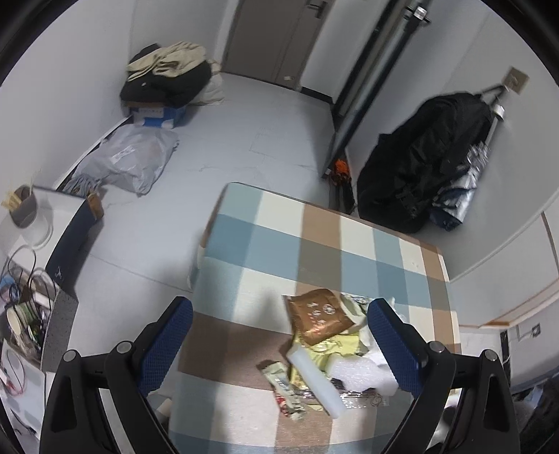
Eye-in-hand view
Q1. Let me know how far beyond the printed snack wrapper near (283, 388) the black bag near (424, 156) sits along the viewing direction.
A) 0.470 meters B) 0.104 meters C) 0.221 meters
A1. C) 0.221 meters

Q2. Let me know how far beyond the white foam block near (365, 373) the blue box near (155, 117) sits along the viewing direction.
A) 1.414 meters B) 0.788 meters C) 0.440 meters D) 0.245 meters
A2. B) 0.788 meters

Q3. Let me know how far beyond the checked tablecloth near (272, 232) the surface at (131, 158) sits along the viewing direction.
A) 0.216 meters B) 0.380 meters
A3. B) 0.380 meters

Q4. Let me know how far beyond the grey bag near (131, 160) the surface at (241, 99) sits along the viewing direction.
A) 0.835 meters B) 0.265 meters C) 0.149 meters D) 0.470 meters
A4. A) 0.835 meters

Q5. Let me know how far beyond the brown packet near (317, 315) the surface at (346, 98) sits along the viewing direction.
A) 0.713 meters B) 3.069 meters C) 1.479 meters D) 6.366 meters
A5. C) 1.479 meters

